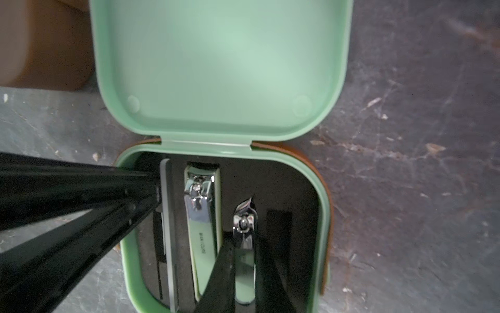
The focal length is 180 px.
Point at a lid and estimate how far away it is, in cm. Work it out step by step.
Location: (217, 71)
Opposite edges: (97, 71), (345, 71)
Size in pixels = 345 − 97 = 248 px
True size ≈ 11.3 cm
Depth = focal length × true size / size in pixels = 180 × 11.3 / 248 = 8.2 cm
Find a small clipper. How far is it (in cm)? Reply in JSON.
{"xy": [202, 189], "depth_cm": 8.7}
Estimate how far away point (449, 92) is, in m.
0.07
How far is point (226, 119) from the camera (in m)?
0.08
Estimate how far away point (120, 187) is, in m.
0.08
